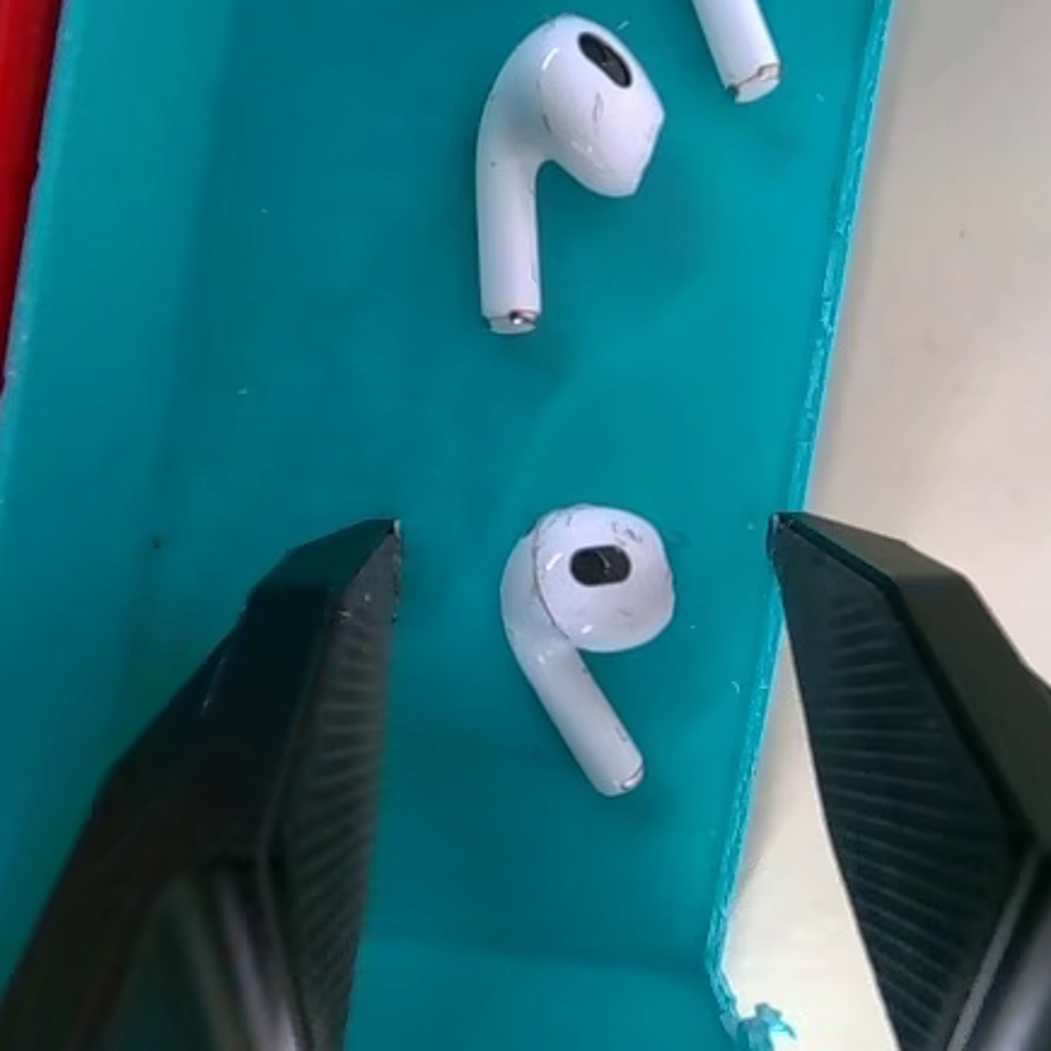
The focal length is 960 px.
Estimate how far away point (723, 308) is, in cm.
12.0
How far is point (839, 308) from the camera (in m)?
0.124
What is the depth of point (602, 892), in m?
0.123
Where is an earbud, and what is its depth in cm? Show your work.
Pixel: (573, 102)
Endpoints: (491, 323), (607, 32)
Span in the image = sqrt((607 - 491)^2 + (323 - 32)^2) = 313 px
Actual span ≈ 3.4 cm
Distance from the camera = focal length * actual span / span in the image = 960 * 3.4 / 313 = 10.4 cm
